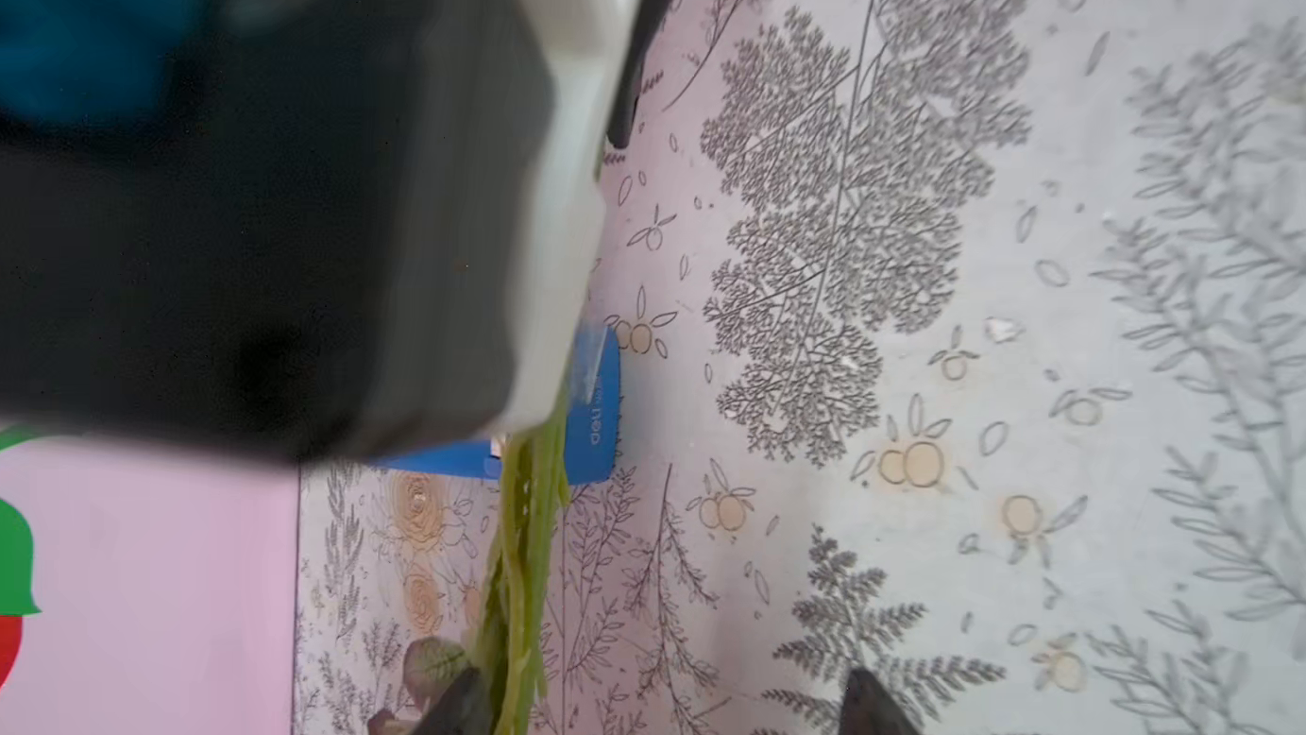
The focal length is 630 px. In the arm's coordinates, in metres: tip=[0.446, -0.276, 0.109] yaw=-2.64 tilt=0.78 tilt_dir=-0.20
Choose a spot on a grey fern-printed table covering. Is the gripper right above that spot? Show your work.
Grey fern-printed table covering: pixel (1093, 293)
Going straight down, the gripper lands at: (878, 536)
Gap right in the image ≈ 0.048 m
Gap up in the image ≈ 0.058 m
Image right, in the arm's axes = (cos(yaw), sin(yaw)) = (cos(-2.64), sin(-2.64)) = (-0.877, -0.481)
Image up, in the arm's axes = (-sin(yaw), cos(yaw)) = (0.481, -0.877)
Move = gap right · image right + gap up · image up = 0.048 · (-0.877, -0.481) + 0.058 · (0.481, -0.877) = (-0.014, -0.074) m
Goal = tip + move = (0.446, -0.276) + (-0.014, -0.074) = (0.432, -0.350) m
Distance to move = √((-0.014)² + (-0.074)²) = 0.075 m
Lined up (within 0.02 m)? 0.075 ≥ 0.02, so no
